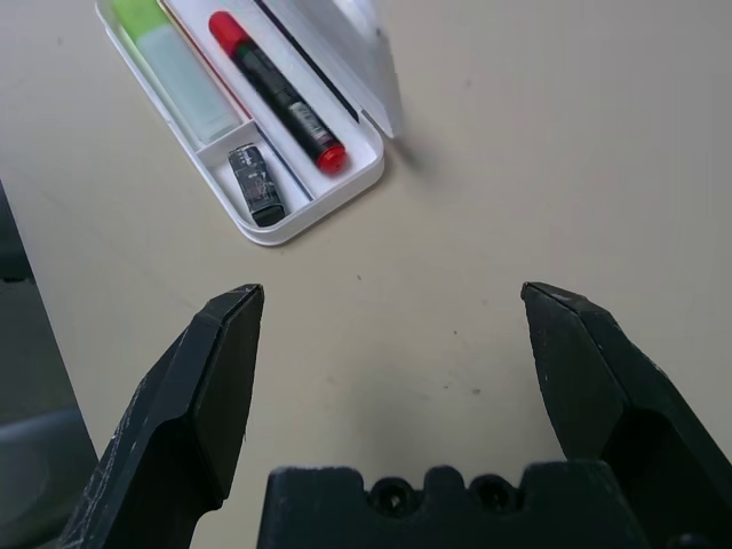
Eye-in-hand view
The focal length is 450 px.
> Can you tell how far the case near (344, 183) is from the camera, in millimetres?
225 mm
> Between point (407, 221) and point (484, 530), which is at greater depth?
point (407, 221)
> What depth does the camera see point (654, 333) at, in millimetres?
206 mm
